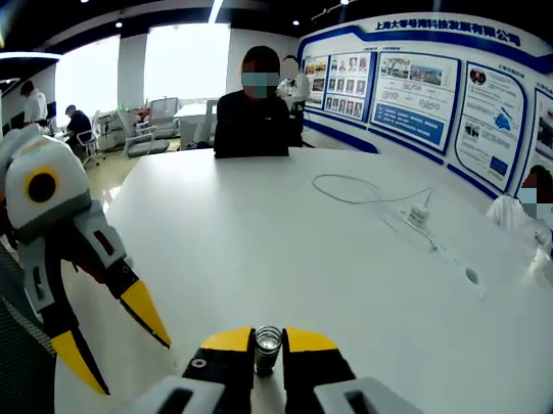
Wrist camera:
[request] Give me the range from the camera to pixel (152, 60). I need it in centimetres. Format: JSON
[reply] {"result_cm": 300.2}
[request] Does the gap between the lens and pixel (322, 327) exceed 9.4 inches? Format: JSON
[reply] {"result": false}
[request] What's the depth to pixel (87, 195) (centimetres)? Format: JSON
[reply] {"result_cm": 11.9}
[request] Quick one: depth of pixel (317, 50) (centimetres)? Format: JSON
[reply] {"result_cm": 327.8}
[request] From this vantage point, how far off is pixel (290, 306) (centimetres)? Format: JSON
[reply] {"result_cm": 20.0}
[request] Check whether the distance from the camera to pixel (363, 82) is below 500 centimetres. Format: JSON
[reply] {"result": true}
